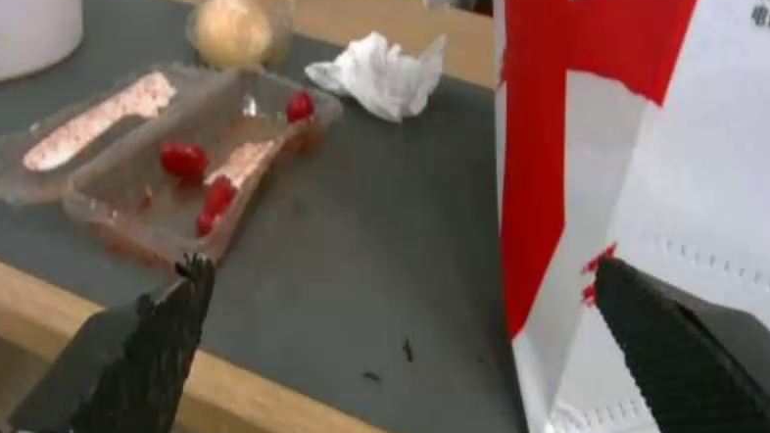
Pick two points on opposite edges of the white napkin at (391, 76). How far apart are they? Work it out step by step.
Physical size ≈ 13.4 cm
Edge pixels: (306, 73), (438, 79)
Size in pixels = √((438 − 306)² + (79 − 73)²) = 132 px
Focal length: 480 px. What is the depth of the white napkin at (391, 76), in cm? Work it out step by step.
Depth = focal length × physical size / size in pixels = 480 × 13.4 / 132 = 48.7 cm
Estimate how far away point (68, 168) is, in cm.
32.8
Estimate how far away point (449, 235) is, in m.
0.355
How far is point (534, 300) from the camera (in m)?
0.233
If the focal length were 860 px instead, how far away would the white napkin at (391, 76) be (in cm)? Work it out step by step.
Depth = focal length × physical size / size in pixels = 860 × 13.4 / 132 = 87.3 cm
